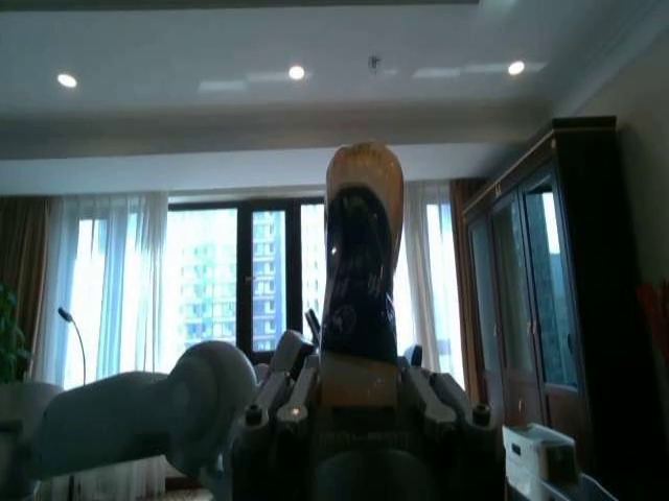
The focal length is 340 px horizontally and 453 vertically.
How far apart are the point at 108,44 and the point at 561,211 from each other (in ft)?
9.865

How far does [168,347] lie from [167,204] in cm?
121.5

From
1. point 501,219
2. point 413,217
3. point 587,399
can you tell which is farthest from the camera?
point 413,217

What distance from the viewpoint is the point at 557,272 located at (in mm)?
2238

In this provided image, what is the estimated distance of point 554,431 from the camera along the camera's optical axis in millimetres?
2073

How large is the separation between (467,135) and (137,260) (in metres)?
3.543

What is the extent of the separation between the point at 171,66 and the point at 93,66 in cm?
52.5

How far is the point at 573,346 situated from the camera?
205.7cm

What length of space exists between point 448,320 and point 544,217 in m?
1.501

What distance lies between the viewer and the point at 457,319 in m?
3.629

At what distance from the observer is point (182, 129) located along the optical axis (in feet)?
9.596

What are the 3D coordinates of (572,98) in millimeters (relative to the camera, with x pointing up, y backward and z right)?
(908, -2602, 1824)

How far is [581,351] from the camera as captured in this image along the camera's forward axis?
1991mm

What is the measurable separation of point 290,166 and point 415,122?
46.33 inches

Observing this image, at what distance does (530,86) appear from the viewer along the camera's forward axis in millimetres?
2703

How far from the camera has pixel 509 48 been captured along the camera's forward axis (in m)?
2.322

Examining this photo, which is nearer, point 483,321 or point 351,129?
point 351,129

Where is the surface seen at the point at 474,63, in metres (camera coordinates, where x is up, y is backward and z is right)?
(1.045, -2.447, 0.995)

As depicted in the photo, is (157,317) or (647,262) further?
(157,317)

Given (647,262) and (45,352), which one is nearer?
(647,262)

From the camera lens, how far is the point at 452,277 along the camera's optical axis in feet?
12.229

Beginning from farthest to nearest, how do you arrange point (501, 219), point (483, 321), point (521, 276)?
point (483, 321) > point (501, 219) > point (521, 276)

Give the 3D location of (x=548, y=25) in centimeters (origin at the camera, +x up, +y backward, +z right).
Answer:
(110.6, -216.2, 136.0)
